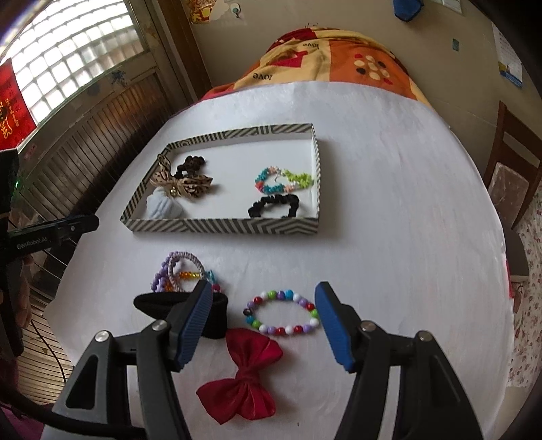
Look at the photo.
I want to know how far the striped tray at (223, 226) is from the camera. Measure in cm. Leave out the unit. 26.8
I want to know how far the surface at (103, 266) is from the camera. Measure in cm. Leave out the unit. 30.6
I want to know how far the surface at (238, 279) is from the camera. Measure in cm. Leave out the unit. 24.5
I want to know how far the surface at (431, 193) is from the camera. Measure in cm. Leave out the unit. 25.1
I want to know how far the surface at (180, 380) is from the camera. Measure in cm. Leave out the unit. 18.3
